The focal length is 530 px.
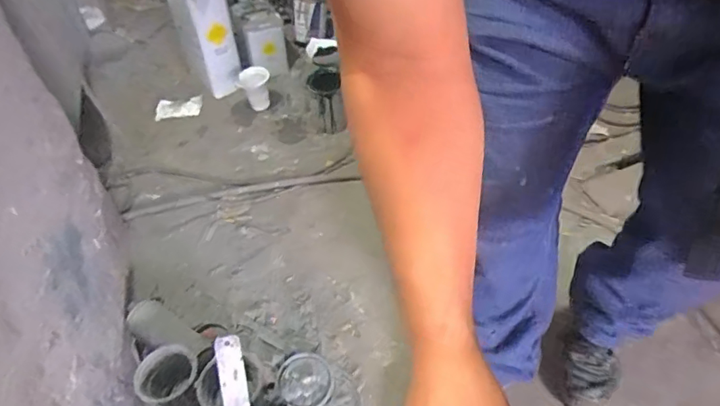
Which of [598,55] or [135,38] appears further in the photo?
[135,38]

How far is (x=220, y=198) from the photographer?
1270mm

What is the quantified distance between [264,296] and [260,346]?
0.128 metres

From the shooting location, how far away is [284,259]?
112.2cm

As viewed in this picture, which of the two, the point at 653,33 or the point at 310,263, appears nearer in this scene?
the point at 653,33

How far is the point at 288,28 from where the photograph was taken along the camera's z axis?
1680 mm

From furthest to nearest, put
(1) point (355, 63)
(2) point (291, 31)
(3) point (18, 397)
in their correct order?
(2) point (291, 31), (3) point (18, 397), (1) point (355, 63)

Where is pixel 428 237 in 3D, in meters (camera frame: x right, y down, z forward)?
(0.045, 0.023, 0.351)

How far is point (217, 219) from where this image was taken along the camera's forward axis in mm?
1222

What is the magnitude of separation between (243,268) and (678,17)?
90.6 centimetres

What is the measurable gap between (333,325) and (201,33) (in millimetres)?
877

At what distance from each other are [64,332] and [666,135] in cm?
74.9

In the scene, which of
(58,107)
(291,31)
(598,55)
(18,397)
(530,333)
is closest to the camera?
(598,55)

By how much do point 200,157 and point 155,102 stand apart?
32.6cm

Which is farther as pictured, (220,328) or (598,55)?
(220,328)

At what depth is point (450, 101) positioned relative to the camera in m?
0.364

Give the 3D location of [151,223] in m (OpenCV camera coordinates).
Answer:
(-0.483, 0.048, 1.215)

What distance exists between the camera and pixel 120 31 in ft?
6.084

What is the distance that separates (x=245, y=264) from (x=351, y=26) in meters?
0.856

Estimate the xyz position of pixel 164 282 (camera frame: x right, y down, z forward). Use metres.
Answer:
(-0.411, 0.167, 1.106)

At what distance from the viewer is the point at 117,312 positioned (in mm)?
935

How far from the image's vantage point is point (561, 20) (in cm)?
46.5

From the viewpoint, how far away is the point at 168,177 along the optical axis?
135.5cm
